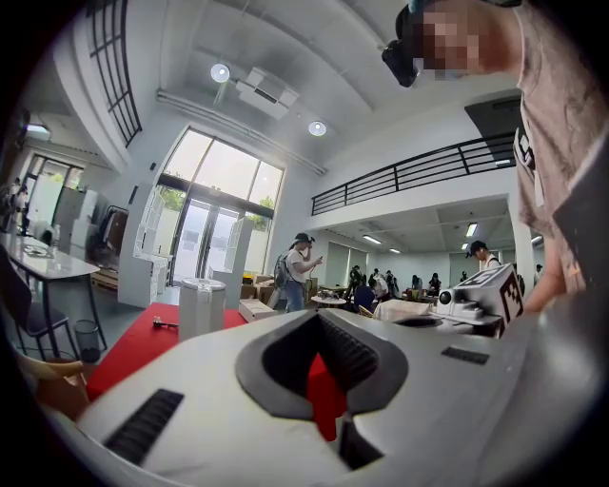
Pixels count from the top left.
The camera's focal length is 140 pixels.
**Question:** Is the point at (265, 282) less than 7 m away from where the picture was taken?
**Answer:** yes

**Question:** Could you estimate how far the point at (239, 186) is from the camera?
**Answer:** around 3.76 m

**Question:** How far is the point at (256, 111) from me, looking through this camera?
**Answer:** around 3.35 m

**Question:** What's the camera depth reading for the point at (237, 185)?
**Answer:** around 3.73 m

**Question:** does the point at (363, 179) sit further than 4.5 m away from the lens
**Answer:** no

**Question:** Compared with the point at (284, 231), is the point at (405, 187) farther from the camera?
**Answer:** no

